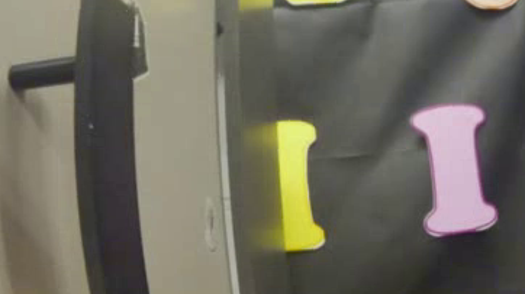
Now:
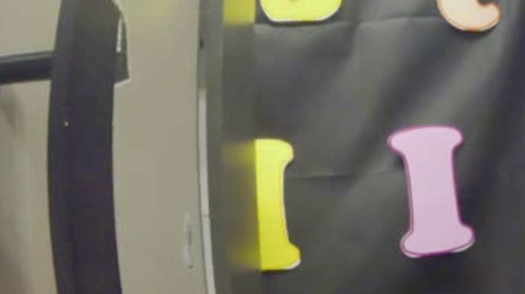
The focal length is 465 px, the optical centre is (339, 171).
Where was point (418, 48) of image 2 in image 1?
[437, 27]
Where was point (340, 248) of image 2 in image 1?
[363, 227]
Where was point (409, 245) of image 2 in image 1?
[432, 224]
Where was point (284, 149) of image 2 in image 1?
[307, 131]
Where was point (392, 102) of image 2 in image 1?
[413, 81]
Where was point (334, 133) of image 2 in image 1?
[356, 114]
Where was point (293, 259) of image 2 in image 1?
[317, 240]
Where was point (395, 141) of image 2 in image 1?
[417, 120]
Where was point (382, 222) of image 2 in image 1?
[405, 201]
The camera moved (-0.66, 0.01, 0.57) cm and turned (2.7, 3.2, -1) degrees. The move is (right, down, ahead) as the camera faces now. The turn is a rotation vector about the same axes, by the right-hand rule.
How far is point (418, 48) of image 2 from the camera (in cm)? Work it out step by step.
Same point in image 1: (437, 27)
Lens distortion: too large to triangulate
Depth by eye ≈ 98.5 cm
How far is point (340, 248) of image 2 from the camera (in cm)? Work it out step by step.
Same point in image 1: (363, 227)
Lens distortion: too large to triangulate
Depth by eye ≈ 94.2 cm
